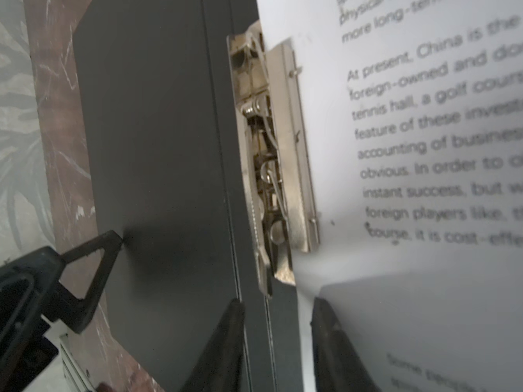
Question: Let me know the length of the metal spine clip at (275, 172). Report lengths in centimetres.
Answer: Approx. 9.7 centimetres

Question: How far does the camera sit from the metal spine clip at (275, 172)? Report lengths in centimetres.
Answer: Approx. 10.2 centimetres

